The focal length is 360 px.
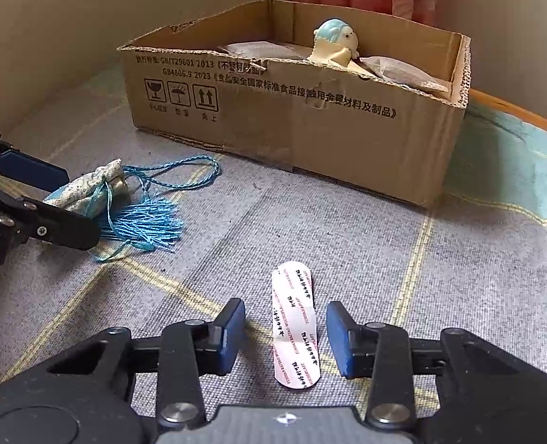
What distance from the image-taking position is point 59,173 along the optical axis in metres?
0.21

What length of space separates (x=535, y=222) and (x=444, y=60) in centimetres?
23.0

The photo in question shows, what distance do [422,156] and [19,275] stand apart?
0.25m

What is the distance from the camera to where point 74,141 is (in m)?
0.28

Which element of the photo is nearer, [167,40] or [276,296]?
[276,296]

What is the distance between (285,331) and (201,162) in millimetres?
143

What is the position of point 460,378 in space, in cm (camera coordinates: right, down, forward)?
(4.0, 3.3, 6.4)

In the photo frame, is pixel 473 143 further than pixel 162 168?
Yes

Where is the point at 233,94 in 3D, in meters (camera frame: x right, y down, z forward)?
(-0.026, -0.082, 0.219)

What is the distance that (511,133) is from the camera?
29.6cm

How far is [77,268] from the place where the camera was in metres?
0.18

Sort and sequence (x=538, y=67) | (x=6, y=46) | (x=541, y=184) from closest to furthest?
1. (x=541, y=184)
2. (x=6, y=46)
3. (x=538, y=67)

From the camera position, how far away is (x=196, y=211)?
21.6 centimetres

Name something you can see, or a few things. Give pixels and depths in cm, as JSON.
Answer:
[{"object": "white adhesive bandage strip", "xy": [290, 282], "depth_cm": 17.7}, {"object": "grey blanket", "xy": [466, 282], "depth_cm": 17.6}]

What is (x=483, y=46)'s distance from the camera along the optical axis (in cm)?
88.0

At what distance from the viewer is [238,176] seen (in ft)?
0.79

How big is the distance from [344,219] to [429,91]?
7.52 inches

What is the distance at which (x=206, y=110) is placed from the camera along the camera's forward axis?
9.33 inches
